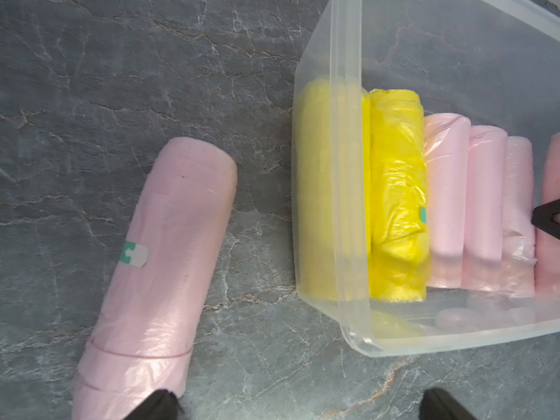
In the picture, do the jaws of the gripper sit to the left or to the right of the pink roll at column 447, row 128? Left
Answer left or right: which side of the yellow roll at column 398, row 257 is the hand on in the photo? Left
Suppose the gripper extends 21 cm forward. Do the fingertips end up beyond the point level with the yellow roll at column 398, row 257? Return a boolean. True
In image coordinates, must the pink roll at column 447, row 128 move up or down to reach the yellow roll at column 398, row 257? Down
